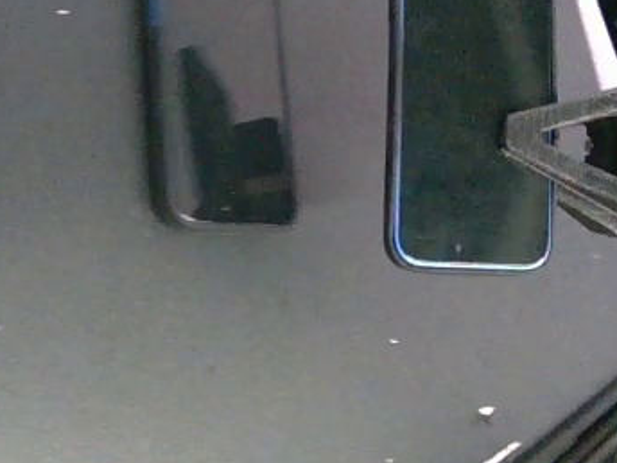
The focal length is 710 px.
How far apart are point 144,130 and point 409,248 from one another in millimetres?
119

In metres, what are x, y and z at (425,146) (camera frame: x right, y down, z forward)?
(0.048, -0.035, 0.288)

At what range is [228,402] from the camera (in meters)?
0.300

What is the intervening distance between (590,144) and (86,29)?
9.12 inches

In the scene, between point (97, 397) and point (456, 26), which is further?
point (456, 26)

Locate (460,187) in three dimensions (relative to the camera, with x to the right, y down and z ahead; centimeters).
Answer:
(6.2, -1.8, 29.2)

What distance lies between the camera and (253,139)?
1.049 ft

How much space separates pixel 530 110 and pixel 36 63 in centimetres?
19.8

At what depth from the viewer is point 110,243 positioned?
0.271 metres

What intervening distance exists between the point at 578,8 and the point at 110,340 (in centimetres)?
59.7

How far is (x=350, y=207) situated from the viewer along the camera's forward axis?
378mm

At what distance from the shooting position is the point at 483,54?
297 mm

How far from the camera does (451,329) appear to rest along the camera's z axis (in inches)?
16.83

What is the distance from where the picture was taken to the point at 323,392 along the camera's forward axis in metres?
0.342

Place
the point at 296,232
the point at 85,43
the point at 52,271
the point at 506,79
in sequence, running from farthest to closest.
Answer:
1. the point at 296,232
2. the point at 506,79
3. the point at 85,43
4. the point at 52,271

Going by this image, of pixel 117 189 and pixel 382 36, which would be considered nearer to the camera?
pixel 117 189

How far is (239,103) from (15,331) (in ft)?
0.453

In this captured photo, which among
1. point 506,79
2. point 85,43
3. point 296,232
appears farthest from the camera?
point 296,232

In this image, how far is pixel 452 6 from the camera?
293mm

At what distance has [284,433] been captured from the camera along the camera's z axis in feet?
1.050

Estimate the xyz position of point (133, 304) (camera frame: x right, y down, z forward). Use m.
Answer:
(-0.068, 0.028, 0.274)

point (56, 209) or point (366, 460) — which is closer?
point (56, 209)

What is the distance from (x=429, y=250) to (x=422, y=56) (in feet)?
0.261
